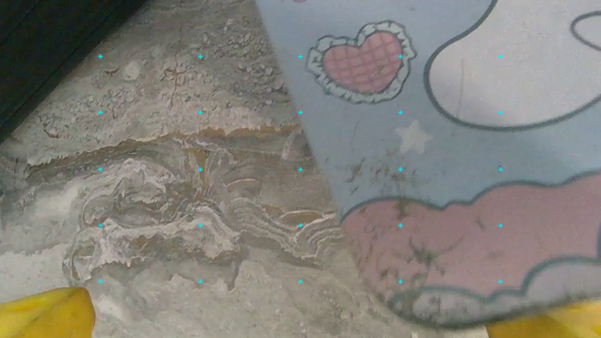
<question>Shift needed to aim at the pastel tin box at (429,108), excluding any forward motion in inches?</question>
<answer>1 in to the right; 2 in up</answer>
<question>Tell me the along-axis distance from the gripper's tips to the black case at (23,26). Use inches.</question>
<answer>around 4 in</answer>
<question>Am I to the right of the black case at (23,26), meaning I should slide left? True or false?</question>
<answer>true</answer>
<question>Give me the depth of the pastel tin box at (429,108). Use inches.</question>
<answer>around 3 in</answer>
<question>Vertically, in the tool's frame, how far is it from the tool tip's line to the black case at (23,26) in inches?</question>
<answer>2 in up</answer>
